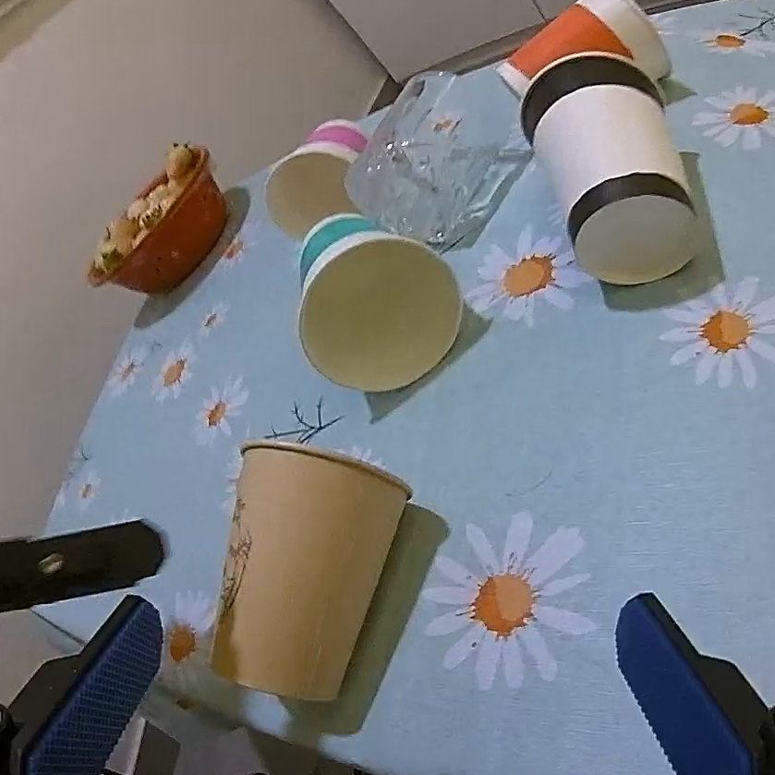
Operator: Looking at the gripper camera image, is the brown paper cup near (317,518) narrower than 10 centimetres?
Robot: Yes
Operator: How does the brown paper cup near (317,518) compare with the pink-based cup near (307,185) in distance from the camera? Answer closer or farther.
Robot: closer
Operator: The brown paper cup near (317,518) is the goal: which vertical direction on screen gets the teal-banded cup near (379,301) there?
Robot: down
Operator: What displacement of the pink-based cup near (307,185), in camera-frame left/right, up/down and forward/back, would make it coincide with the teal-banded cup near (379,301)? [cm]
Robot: right 4.9, down 10.9, back 10.1
